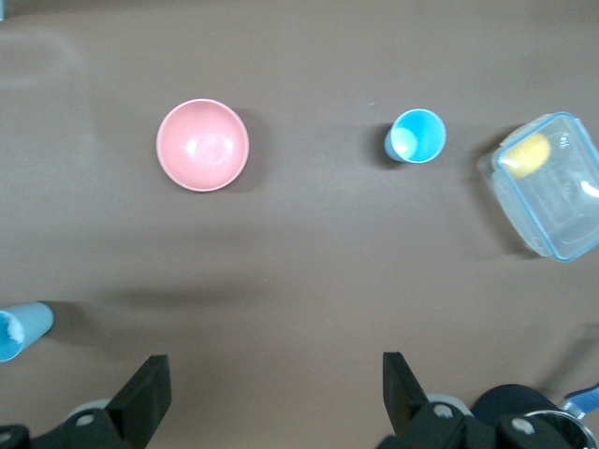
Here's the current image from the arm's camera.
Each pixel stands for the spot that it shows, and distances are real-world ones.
Q1. What's the length of the vector from the spot at column 316, row 91 to the spot at column 467, row 272? Reply in plain English.
A1. About 39.4 cm apart.

Q2. What's the 3D distance the spot at column 146, row 434 to the spot at column 221, row 425? Reply in plain English.
A2. 57.6 cm or so.

Q3. how far away is the spot at column 343, row 117 from the spot at column 533, row 142
Reply in plain English.
A3. Around 28.5 cm, point to point.

Q4. Checking: how far is the spot at column 343, row 117 from my camera right now? Reply in plain English.
A4. Roughly 58.8 cm from the viewpoint.

Q5. Is it more than 30 cm from the camera to the spot at column 146, row 434? Write 1 for yes and 0 for no.
A5. 0

Q6. From this vantage point, how far off is the spot at column 316, row 91? Reply in plain English.
A6. It's roughly 58.4 cm from the lens.

Q7. Need depth of the spot at column 72, row 34 from the camera. Reply in plain English.
A7. It's roughly 57.0 cm from the lens.

